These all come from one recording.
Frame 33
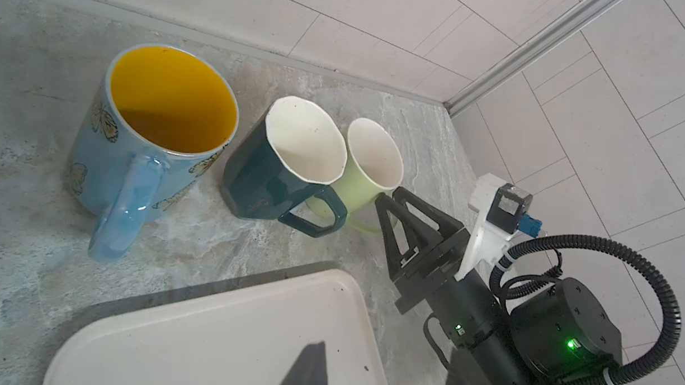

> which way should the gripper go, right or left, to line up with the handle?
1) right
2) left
2
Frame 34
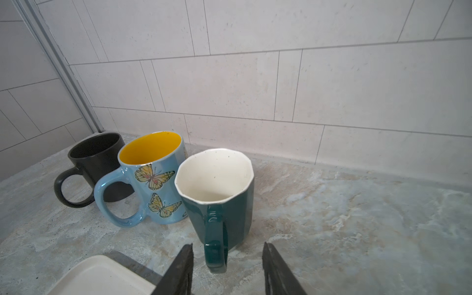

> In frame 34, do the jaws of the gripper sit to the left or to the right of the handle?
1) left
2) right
2
